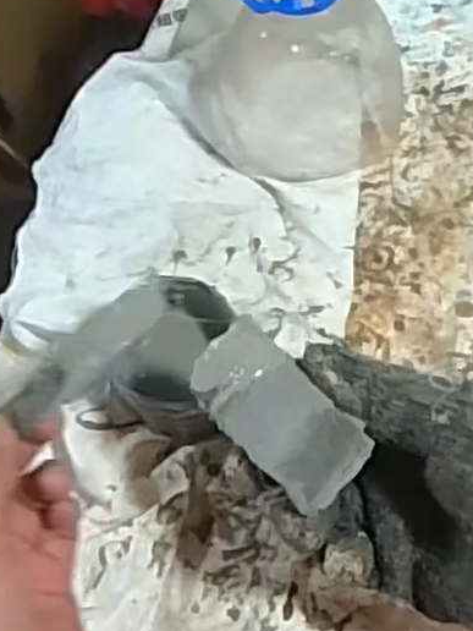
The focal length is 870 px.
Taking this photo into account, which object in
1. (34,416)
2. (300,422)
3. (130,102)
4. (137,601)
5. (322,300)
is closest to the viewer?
(300,422)

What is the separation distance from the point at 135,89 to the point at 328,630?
31.5 centimetres

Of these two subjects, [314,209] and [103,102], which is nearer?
[314,209]

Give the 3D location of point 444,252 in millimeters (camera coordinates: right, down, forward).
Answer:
(113, -34, 467)

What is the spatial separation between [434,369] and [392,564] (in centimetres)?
14.0

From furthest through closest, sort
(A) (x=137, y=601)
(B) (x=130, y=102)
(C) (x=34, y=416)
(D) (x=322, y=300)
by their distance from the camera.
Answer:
(B) (x=130, y=102) > (D) (x=322, y=300) > (A) (x=137, y=601) > (C) (x=34, y=416)

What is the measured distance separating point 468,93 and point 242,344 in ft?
0.852

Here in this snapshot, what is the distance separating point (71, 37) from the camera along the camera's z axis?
1509mm

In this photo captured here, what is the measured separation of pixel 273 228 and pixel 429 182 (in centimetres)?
9.2

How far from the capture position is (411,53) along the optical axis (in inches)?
20.13

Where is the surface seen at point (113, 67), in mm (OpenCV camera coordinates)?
(-74, -148, 521)

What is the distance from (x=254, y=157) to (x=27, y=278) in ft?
0.469

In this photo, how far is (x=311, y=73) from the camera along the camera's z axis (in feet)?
1.626

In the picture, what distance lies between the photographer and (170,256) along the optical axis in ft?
1.576

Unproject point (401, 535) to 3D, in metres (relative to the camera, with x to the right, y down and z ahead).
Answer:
(0.061, 0.081, 0.326)

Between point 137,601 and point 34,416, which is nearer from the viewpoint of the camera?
point 34,416

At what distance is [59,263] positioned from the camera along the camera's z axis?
0.496m

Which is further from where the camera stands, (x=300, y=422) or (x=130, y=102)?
(x=130, y=102)

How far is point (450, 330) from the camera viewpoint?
45.1 centimetres

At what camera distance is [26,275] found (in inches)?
19.61

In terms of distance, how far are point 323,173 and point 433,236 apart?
7.0 centimetres

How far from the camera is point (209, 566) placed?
0.420m

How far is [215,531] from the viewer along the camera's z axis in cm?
42.7
